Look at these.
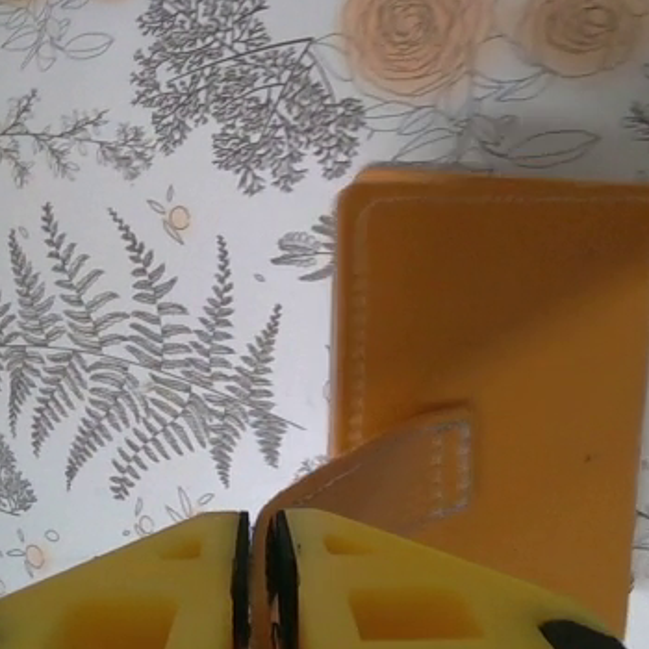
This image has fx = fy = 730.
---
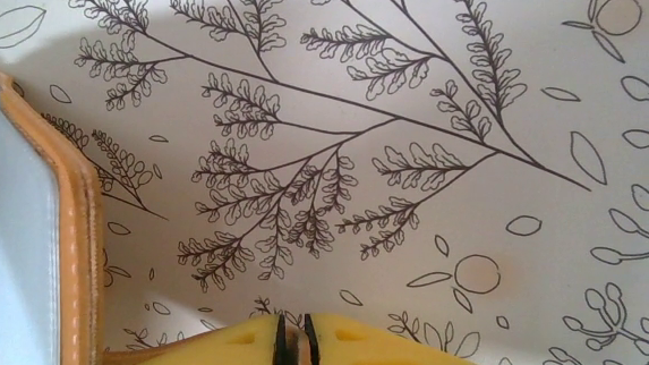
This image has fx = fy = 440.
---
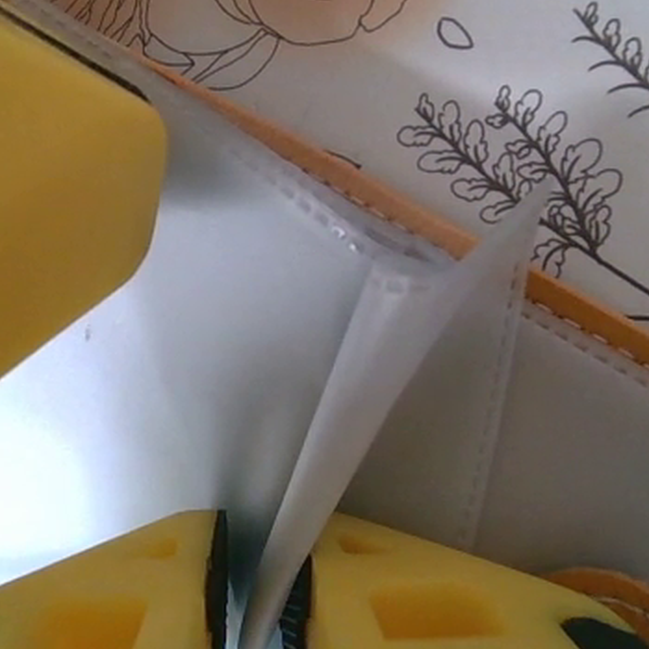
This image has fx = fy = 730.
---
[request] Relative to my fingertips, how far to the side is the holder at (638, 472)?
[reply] Right 39 mm
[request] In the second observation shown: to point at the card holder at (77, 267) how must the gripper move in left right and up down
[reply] Left 39 mm / up 22 mm
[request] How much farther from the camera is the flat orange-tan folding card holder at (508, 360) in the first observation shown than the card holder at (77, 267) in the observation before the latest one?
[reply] 68 mm
